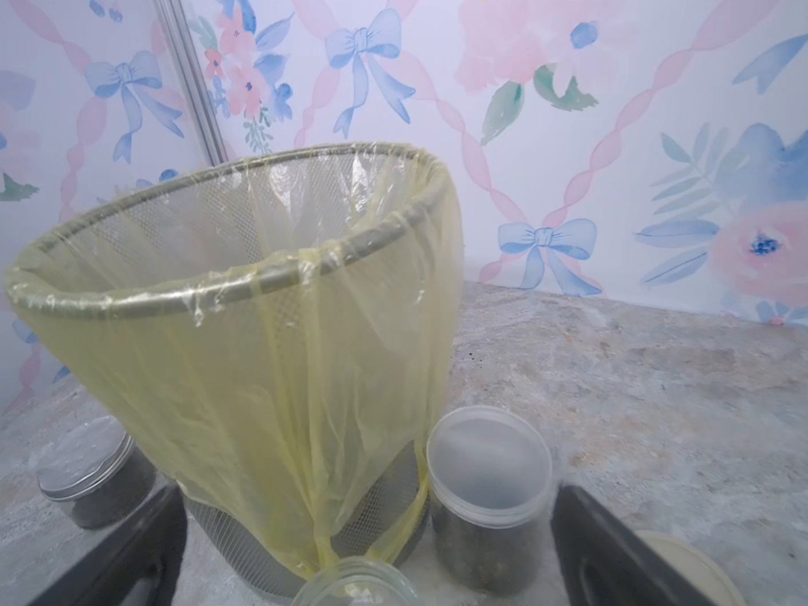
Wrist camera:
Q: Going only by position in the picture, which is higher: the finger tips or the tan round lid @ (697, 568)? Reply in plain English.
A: In the picture, the finger tips appear higher than the tan round lid @ (697, 568).
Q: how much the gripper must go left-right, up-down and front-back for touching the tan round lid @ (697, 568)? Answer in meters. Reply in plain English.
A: For the tool tip to get to the tan round lid @ (697, 568), move it 0.227 metres to the right, 0.200 metres down and 0.101 metres forward.
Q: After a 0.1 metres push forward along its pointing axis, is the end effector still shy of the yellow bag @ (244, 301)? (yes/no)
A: No.
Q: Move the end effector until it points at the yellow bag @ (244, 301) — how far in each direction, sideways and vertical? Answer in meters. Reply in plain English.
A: In the wrist camera view, aligning the jaws with the yellow bag @ (244, 301) takes a move of 0.052 metres to the left and 0.019 metres up.
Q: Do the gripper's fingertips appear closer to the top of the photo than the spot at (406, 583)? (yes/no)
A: Yes.
